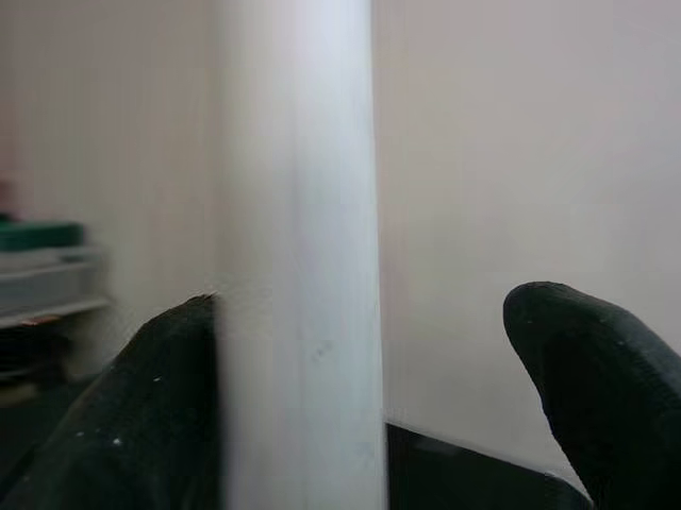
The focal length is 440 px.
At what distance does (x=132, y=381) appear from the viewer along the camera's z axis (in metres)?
0.061

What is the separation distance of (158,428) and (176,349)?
0.038 feet

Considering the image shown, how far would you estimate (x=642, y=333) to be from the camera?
66 millimetres

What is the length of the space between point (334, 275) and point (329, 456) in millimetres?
30

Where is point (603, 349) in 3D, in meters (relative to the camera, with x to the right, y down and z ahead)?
(0.040, 0.015, 0.067)

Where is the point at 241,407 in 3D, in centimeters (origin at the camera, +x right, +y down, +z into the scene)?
(-1.7, 2.5, 7.2)

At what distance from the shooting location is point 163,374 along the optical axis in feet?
0.212

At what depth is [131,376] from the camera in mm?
62

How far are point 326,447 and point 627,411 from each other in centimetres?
4.6

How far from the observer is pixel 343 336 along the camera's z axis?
73 millimetres

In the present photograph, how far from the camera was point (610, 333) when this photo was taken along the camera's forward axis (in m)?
0.067

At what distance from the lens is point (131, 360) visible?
0.065 metres

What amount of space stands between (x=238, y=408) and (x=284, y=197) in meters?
0.036

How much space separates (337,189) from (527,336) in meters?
0.048

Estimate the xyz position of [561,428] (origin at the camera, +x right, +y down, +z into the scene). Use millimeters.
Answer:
(39, 31, 77)

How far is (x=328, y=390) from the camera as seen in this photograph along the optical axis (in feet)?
0.234

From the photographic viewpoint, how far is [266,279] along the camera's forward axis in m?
0.071

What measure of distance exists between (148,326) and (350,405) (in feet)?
0.119
